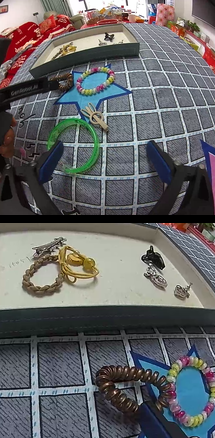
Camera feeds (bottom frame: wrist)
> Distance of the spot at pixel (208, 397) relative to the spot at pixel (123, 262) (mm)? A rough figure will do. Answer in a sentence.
It comes to 190 millimetres.
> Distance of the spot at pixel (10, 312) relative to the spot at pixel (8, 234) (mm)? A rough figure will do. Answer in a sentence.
It comes to 192 millimetres.
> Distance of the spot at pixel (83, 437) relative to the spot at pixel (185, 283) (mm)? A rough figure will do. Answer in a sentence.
It comes to 257 millimetres.
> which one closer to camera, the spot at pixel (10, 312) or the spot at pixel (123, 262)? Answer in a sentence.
The spot at pixel (10, 312) is closer.
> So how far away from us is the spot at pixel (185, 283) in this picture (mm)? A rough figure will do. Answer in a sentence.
The depth is 269 millimetres.
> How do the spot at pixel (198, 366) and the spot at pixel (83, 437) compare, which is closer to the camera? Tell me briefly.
The spot at pixel (83, 437).
